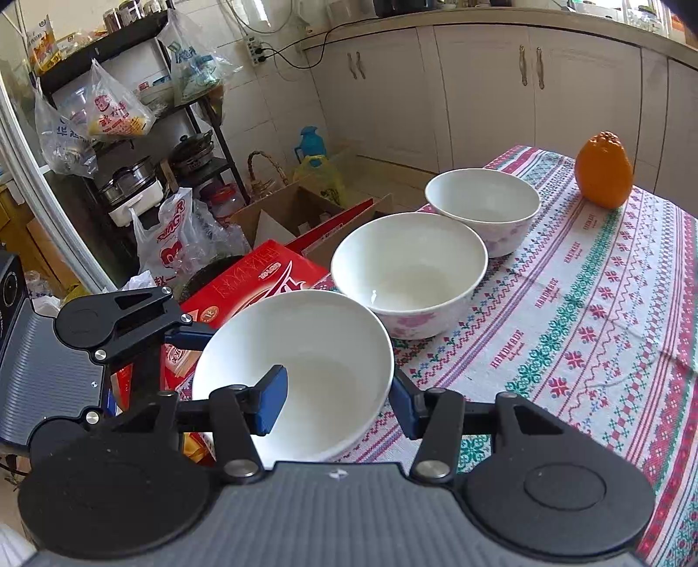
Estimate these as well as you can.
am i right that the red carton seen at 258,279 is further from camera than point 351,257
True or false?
True
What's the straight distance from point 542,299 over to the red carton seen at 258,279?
Just about 471mm.
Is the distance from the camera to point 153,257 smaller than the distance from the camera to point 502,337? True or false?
False
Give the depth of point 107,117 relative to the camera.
756mm from the camera.
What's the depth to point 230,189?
1322mm from the camera.
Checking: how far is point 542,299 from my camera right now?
Somewhere near 233mm.
